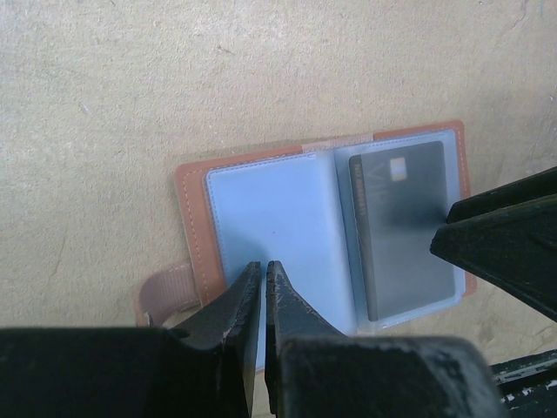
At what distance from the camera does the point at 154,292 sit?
148 mm

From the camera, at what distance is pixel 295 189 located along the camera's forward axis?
0.155 m

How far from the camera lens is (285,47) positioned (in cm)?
15.6

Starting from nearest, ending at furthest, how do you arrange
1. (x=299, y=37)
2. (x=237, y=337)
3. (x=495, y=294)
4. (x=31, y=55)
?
(x=237, y=337) < (x=31, y=55) < (x=299, y=37) < (x=495, y=294)

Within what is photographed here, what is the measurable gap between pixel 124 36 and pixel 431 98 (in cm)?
15.4

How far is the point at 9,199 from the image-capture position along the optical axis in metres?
0.128

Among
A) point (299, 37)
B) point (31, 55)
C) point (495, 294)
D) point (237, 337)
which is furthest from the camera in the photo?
point (495, 294)

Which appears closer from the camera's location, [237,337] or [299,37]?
[237,337]

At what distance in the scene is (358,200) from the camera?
0.530 ft

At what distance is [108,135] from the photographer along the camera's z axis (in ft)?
0.448

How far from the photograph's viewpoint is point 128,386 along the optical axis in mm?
29

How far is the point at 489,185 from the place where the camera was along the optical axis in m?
0.207

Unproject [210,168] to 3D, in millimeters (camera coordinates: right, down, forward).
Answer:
(-31, -19, 145)

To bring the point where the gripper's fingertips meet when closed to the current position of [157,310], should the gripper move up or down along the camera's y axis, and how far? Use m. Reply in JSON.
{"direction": "down", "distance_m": 0.019}

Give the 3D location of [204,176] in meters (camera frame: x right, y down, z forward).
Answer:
(-0.033, -0.015, 0.144)

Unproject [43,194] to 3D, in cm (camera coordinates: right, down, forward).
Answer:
(-9.4, -0.7, 13.2)

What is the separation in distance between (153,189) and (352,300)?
110 mm

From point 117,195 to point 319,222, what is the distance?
8.9 centimetres

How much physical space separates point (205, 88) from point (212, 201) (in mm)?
49

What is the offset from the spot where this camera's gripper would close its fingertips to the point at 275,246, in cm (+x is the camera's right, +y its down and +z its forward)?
(0.5, -0.9, 0.7)

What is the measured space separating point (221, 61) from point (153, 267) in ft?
0.312

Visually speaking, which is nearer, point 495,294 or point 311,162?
point 311,162

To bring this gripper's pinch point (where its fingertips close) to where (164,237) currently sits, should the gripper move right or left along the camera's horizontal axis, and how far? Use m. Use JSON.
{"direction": "left", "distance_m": 0.044}

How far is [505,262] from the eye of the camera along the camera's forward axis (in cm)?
12.9

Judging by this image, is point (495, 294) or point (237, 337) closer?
point (237, 337)

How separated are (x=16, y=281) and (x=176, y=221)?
0.214 feet

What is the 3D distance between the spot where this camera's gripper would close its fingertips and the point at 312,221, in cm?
3.2
